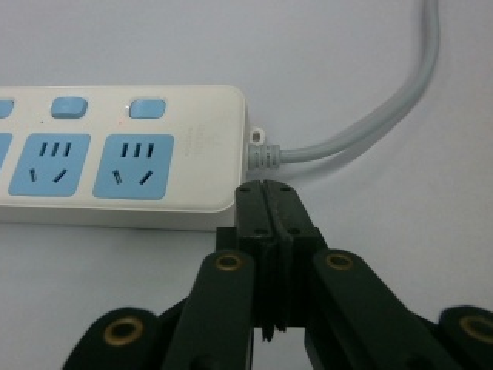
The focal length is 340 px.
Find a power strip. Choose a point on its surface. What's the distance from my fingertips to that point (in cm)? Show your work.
Where the fingertips would meet: pixel (264, 207), depth ≈ 11.4 cm
Power strip: pixel (105, 156), depth ≈ 16.0 cm
Ahead = object depth - fingertip depth = 16.0 - 11.4 = 4.6 cm
Right of the fingertips ≈ -7.2 cm
Down from the fingertips ≈ -2.1 cm
Straight-line distance = √(ahead² + right² + down²) = √(4.6² + (-7.2)² + (-2.1)²) = 8.8 cm
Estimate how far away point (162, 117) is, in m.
0.167
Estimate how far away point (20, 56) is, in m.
0.237
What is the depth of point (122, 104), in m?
0.173
